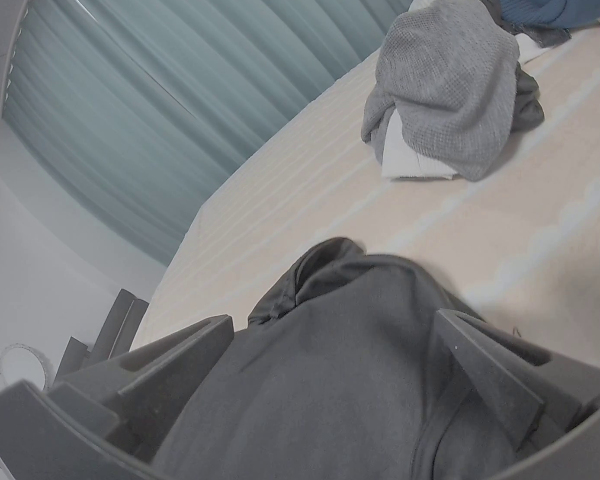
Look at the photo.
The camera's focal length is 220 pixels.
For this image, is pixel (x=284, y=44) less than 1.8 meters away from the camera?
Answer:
Yep
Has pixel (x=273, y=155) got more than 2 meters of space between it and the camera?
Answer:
Nope
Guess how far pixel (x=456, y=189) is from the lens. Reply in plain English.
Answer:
It's 0.162 meters away.
